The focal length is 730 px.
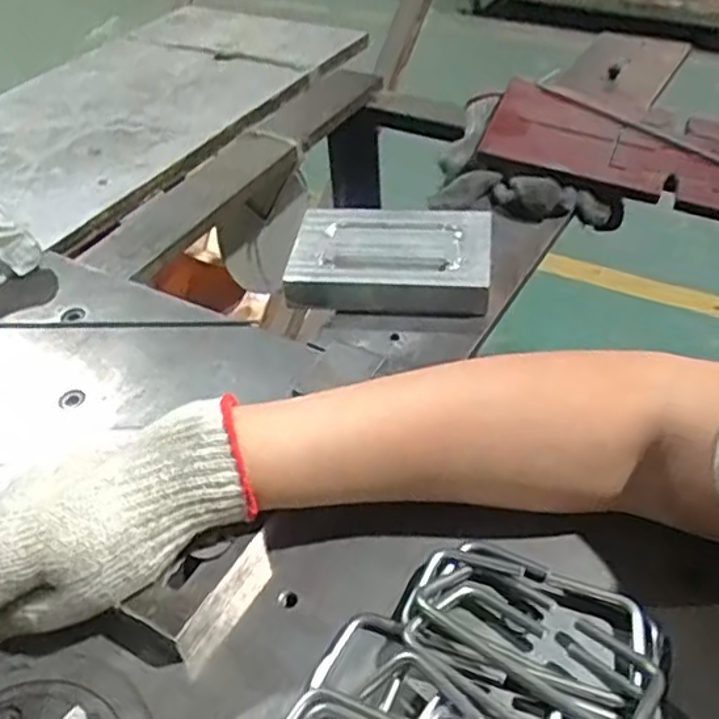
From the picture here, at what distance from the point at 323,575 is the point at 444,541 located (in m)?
0.063

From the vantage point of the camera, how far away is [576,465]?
0.344 metres

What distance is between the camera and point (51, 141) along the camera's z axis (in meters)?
0.763

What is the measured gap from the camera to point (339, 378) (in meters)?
0.428

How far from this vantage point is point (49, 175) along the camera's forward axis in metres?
0.718

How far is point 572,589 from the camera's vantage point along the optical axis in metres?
0.340

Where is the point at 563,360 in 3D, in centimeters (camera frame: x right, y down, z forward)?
(10.2, 0.0, 36.4)

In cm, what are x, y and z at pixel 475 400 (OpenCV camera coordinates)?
(5.6, 2.0, 34.9)

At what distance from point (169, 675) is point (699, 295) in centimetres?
184.6

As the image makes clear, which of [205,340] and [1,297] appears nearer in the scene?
[205,340]

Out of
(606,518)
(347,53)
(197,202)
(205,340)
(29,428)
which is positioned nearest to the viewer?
(606,518)

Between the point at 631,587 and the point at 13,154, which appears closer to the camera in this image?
the point at 631,587

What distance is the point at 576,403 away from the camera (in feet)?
1.136

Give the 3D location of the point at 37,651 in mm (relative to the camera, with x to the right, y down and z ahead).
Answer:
(-154, 139, 346)

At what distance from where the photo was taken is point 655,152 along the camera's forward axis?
656mm

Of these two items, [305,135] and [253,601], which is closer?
[253,601]

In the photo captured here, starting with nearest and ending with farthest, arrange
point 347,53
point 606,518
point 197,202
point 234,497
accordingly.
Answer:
point 234,497
point 606,518
point 197,202
point 347,53

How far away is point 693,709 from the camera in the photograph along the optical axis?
312 mm

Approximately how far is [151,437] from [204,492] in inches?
1.56

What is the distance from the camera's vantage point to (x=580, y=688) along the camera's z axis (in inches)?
12.06

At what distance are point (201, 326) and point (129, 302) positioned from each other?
0.222ft

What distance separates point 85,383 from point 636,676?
36.0 cm

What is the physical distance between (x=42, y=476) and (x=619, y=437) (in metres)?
0.273
